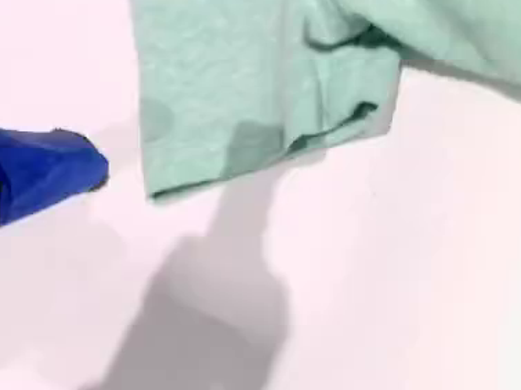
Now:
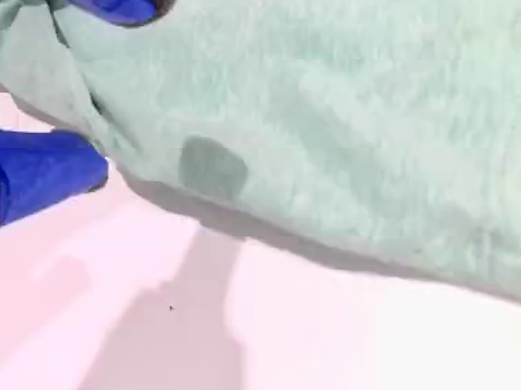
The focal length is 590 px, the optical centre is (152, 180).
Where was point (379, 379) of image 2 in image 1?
out of view
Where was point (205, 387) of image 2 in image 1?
out of view
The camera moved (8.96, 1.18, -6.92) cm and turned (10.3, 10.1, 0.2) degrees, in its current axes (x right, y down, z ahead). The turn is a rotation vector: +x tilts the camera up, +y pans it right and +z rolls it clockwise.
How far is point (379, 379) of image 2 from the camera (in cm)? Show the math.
In image 1: out of view, so can't triangulate
Depth by eye ≈ 12.1 cm
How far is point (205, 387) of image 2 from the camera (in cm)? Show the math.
In image 1: out of view, so can't triangulate
Depth by eye ≈ 13.7 cm
